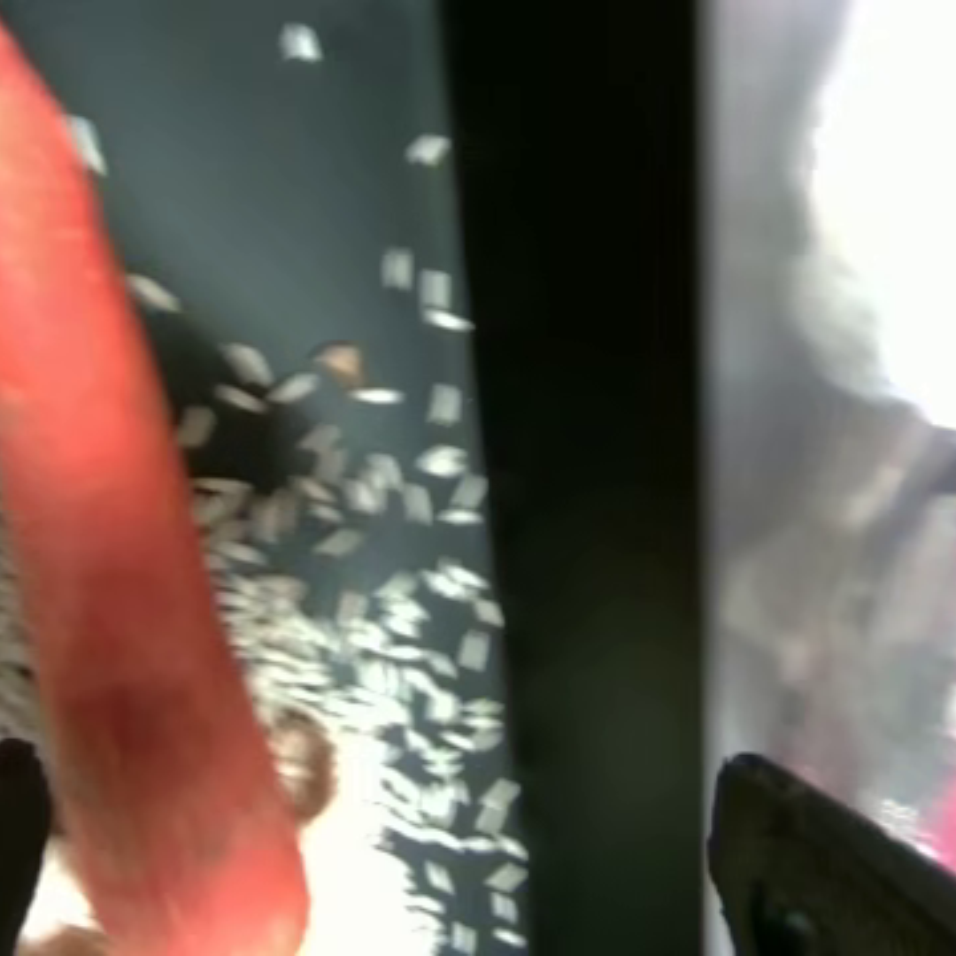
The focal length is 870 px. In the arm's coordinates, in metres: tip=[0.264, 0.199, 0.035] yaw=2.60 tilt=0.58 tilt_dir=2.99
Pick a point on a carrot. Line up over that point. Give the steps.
Carrot: at (171, 797)
Going straight down, the gripper lands at: (228, 643)
Offset right in the image ≈ -0.016 m
Offset up in the image ≈ -0.008 m
Image right, in the arm's axes = (cos(yaw), sin(yaw)) = (cos(2.60), sin(2.60)) = (-0.857, 0.516)
Image up, in the arm's axes = (-sin(yaw), cos(yaw)) = (-0.516, -0.857)
Move = offset right · image right + offset up · image up = -0.016 · (-0.857, 0.516) + (-0.008) · (-0.516, -0.857) = (0.018, -0.001) m
New position = tip + move = (0.264, 0.199) + (0.018, -0.001) = (0.282, 0.198) m
Distance to move = √(0.018² + (-0.001)²) = 0.018 m
Lined up before moving (within 0.02 m)? 0.018 < 0.02, so yes
